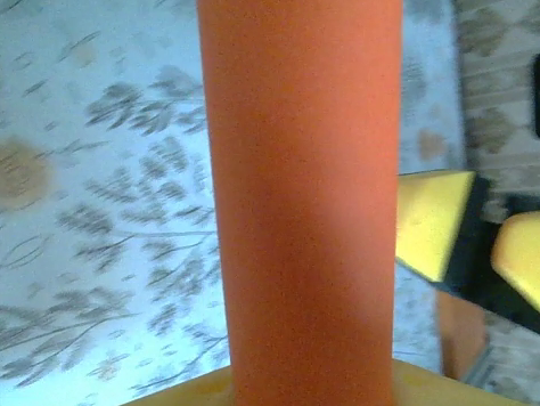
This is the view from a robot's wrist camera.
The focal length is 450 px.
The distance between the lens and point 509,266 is 11.8 centimetres.
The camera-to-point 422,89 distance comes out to 50.2 centimetres.
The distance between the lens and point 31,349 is 19.1 centimetres.
